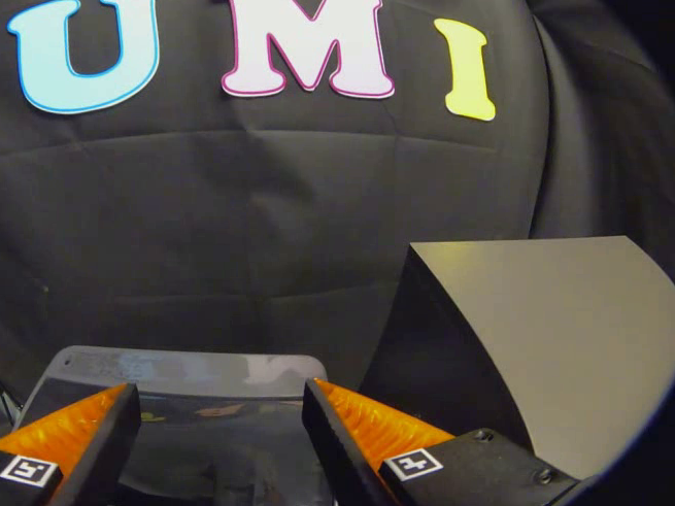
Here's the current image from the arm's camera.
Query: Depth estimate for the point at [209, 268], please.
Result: 66.0 cm
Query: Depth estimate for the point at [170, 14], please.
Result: 39.7 cm
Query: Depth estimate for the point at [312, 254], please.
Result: 72.4 cm
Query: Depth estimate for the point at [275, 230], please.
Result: 67.0 cm
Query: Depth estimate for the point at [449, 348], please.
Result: 20.6 cm
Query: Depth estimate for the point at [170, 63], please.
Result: 44.6 cm
